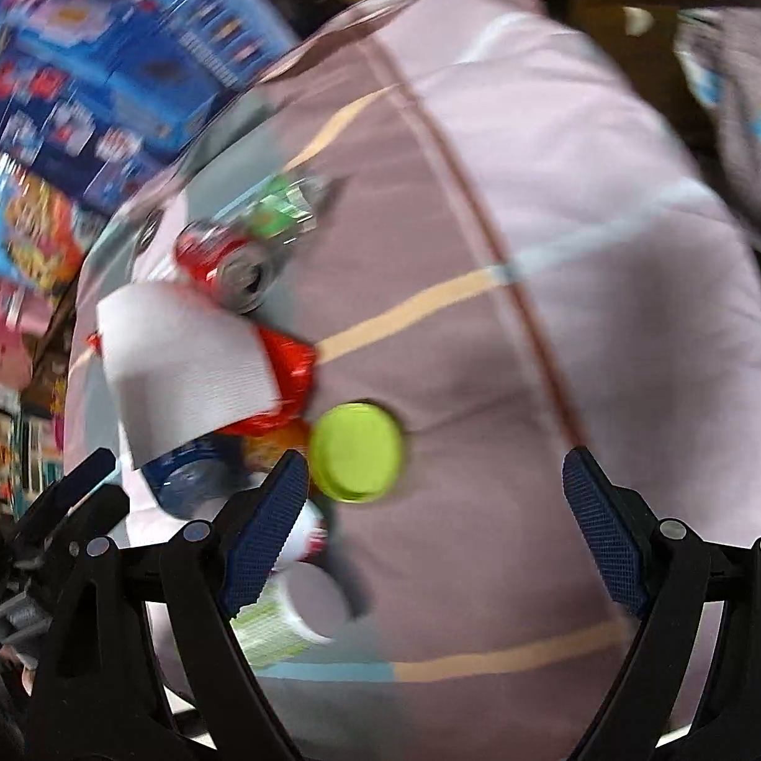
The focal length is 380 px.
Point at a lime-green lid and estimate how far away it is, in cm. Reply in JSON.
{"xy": [355, 459], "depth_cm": 20.8}
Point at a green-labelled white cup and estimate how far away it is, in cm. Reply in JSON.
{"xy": [280, 611], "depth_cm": 15.2}
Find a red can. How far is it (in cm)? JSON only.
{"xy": [225, 259], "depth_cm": 23.2}
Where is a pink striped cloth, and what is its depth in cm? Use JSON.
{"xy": [503, 172], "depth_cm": 22.5}
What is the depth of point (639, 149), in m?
0.175
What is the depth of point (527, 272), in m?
0.204
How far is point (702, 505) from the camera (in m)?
0.136
